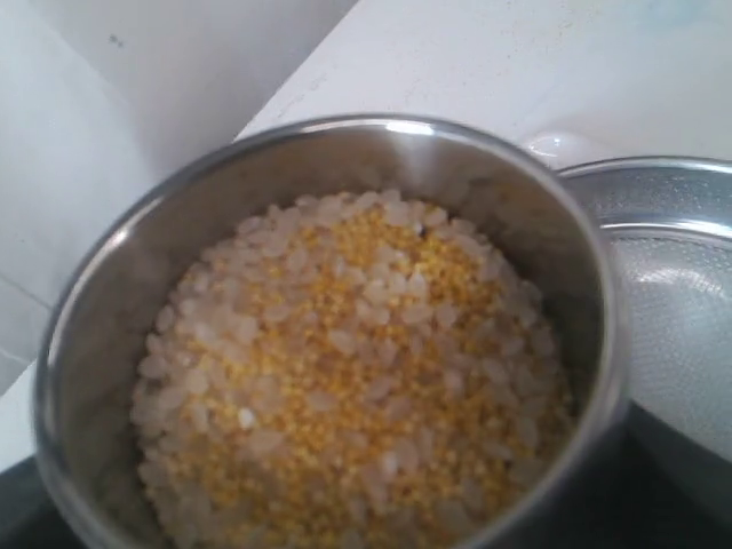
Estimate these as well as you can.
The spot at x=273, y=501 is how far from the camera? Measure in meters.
0.069 meters

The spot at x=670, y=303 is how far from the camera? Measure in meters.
0.265 meters

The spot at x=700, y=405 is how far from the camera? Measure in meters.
0.236 meters

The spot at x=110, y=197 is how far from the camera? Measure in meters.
0.491 meters

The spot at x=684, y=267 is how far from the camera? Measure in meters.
0.268 meters

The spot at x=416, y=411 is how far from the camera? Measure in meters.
0.082 meters

